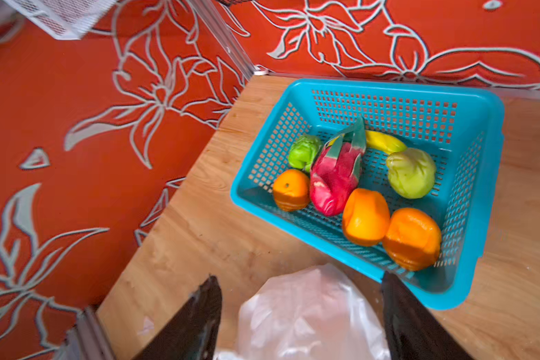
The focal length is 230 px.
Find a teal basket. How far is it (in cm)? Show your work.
Location: (445, 120)
Edge pixels: (275, 105), (489, 215)
Size in the image = √((489 − 275)² + (215 − 105)²) = 241 px
True size ≈ 36.4 cm
Depth = focal length × true size ÷ size in the image = 230 × 36.4 ÷ 241 = 34.7 cm
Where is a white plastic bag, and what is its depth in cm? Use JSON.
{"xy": [308, 323], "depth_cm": 26.1}
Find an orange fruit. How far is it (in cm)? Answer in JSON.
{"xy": [412, 240], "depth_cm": 30.3}
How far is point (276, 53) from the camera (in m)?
0.66
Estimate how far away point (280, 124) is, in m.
0.47
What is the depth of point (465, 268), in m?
0.23
